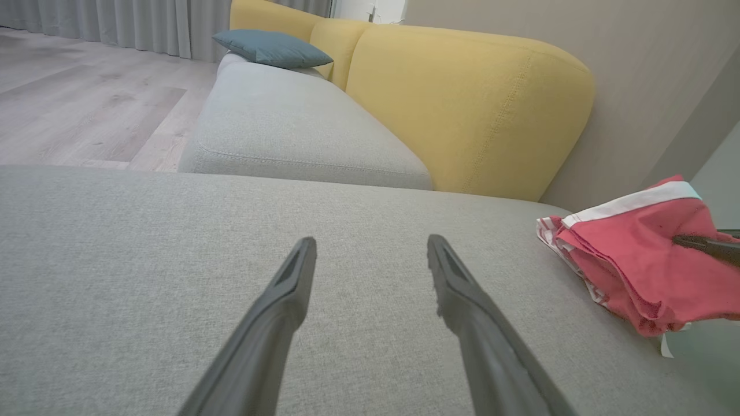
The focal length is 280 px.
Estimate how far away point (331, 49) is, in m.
1.759
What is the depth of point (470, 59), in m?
0.690
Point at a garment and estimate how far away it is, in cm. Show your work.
Location: (635, 253)
Edge pixels: (625, 196), (668, 331)
Size in the image = sqrt((668 - 625)^2 + (331 - 196)^2) = 142 px
Actual size: about 15.2 cm
Distance from the camera = focal length * actual size / size in the image = 280 * 15.2 / 142 = 30.0 cm
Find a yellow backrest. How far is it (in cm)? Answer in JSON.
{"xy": [462, 104], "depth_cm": 69.3}
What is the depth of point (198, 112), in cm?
161.0
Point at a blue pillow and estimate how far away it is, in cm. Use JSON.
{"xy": [272, 49], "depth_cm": 140.7}
